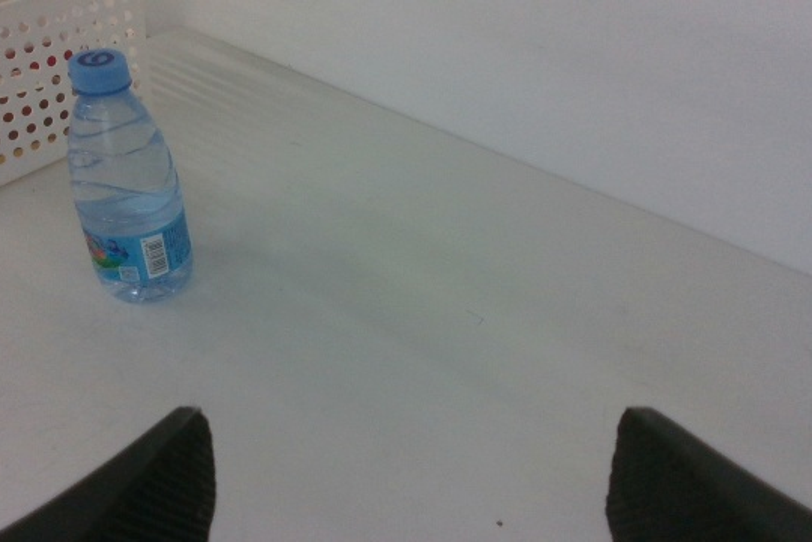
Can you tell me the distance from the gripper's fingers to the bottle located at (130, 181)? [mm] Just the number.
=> 338
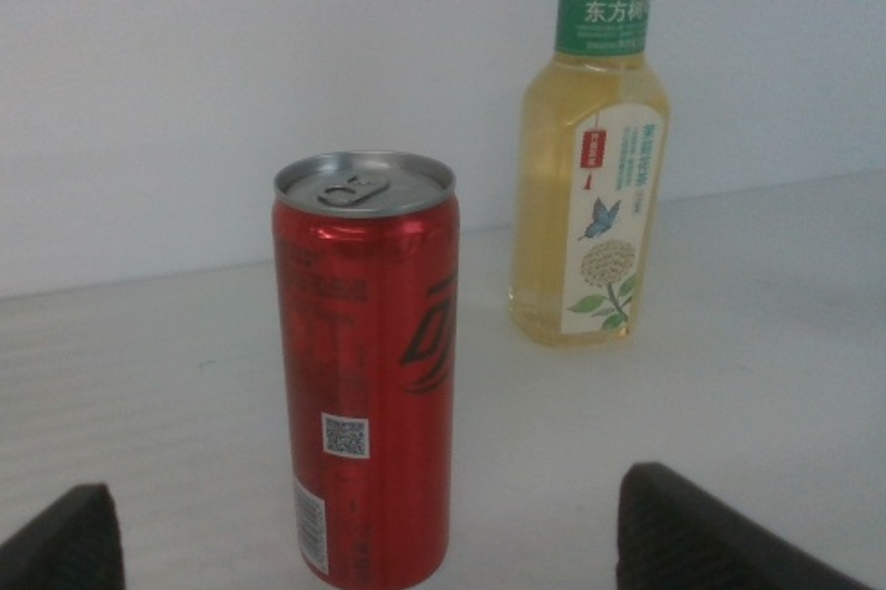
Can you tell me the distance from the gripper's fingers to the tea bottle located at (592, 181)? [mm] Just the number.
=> 306
